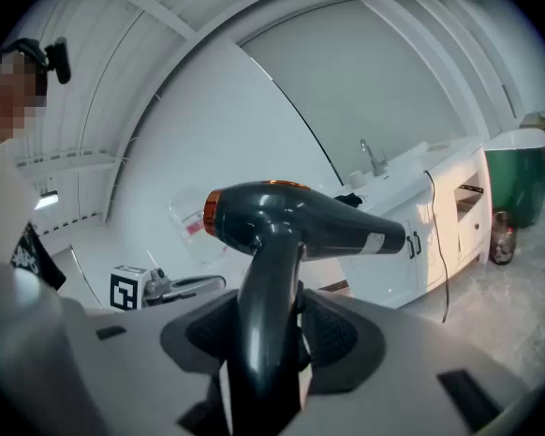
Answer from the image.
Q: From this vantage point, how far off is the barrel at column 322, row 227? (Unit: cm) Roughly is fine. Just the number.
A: 12
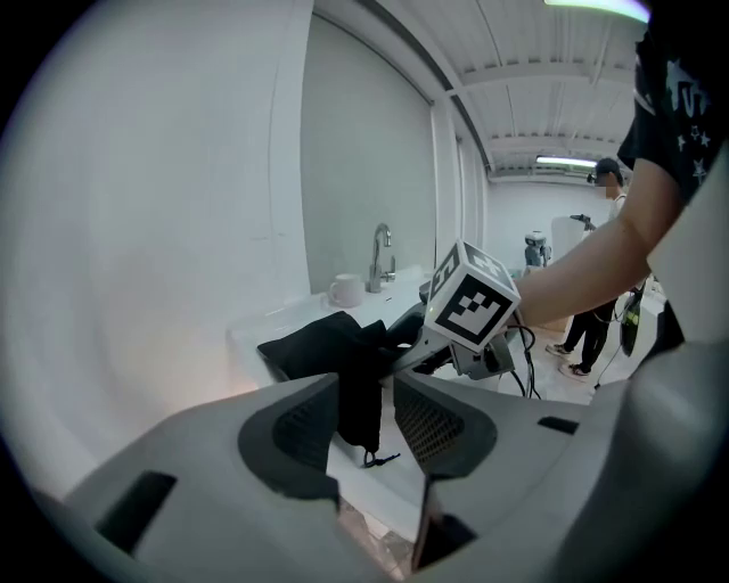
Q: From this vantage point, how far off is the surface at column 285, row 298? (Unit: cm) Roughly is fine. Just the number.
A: 46
